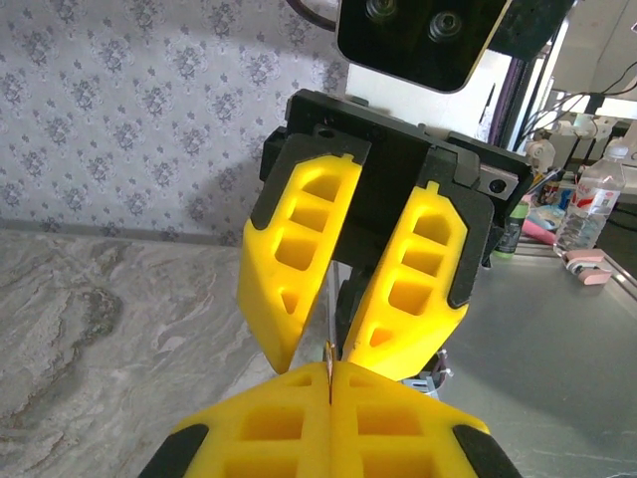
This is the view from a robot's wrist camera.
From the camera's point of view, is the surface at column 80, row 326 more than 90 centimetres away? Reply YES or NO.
NO

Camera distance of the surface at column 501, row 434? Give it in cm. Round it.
43

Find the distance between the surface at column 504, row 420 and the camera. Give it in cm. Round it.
45

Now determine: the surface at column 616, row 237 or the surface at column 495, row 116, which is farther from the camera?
surface at column 616, row 237

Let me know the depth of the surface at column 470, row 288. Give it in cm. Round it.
11

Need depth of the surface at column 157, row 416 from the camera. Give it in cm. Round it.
41

